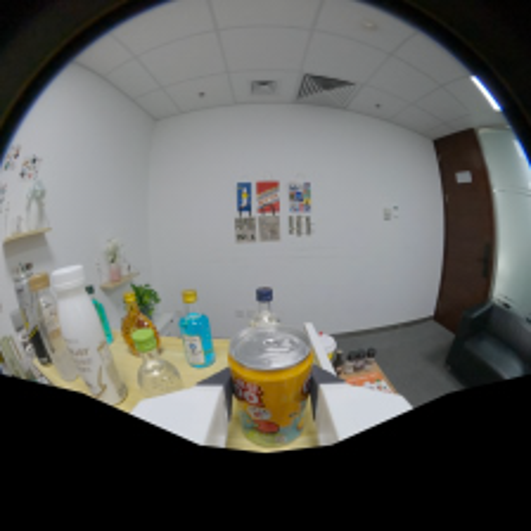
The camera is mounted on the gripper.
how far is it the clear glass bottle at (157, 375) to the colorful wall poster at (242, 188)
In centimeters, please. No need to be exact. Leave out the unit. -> 187
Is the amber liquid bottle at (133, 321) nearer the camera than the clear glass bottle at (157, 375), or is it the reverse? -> clear glass bottle
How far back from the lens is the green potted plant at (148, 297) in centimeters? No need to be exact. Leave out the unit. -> 130
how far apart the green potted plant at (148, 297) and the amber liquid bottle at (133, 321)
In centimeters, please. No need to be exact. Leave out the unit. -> 127
